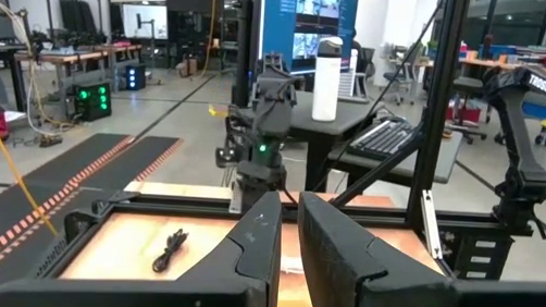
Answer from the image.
The distance from the camera to the point at column 451, row 250 is 85 centimetres.
Measured from the camera, the point at column 354, row 110 is 134 centimetres away.
In the real scene, the point at column 345, row 111 and the point at column 284, row 26 are separated by 38 centimetres, point to point.
The 3D distance between the point at column 354, row 110 and the point at column 257, row 37 comes to 48 centimetres.
In this image, the depth of the point at column 257, row 37 is roughly 109 centimetres.
In the depth comparison of the point at column 310, row 105 and the point at column 60, row 130, the closer one is the point at column 310, row 105.
In this image, the depth of the point at column 345, row 111 is roughly 132 centimetres.
The distance from the camera to the point at column 284, row 26 comes out to 116 centimetres.
